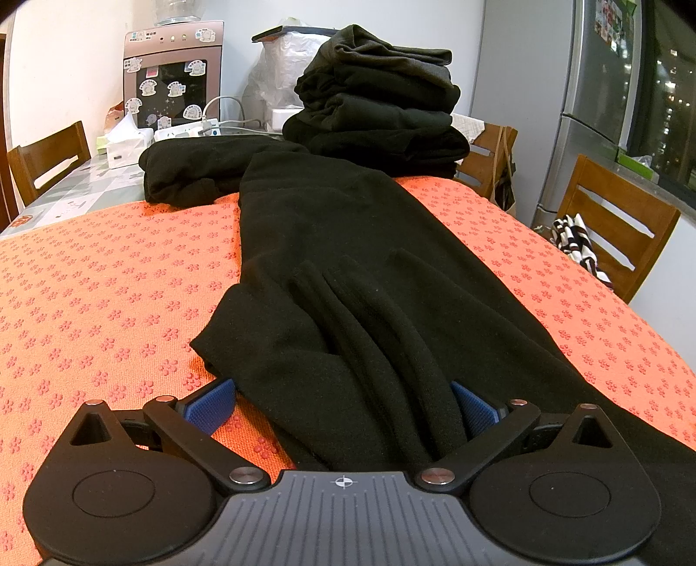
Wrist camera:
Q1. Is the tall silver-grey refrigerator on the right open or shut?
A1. The refrigerator is shut.

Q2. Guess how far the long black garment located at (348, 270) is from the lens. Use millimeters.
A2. That's 201 millimeters.

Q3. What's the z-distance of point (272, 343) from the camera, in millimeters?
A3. The depth is 144 millimeters.

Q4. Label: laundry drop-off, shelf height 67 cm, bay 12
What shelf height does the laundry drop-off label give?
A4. The label gives a shelf height of 67 cm.

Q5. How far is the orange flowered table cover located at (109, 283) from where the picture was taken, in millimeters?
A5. Its depth is about 210 millimeters.

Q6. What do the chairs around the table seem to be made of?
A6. Brown wood

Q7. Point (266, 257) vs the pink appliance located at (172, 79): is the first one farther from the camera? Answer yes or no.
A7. no

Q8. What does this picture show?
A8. A two-jawed gripper reaches over a dining table where dark clothing is laid out and piled up, with chairs, a refrigerator and a sticker-covered appliance around it.

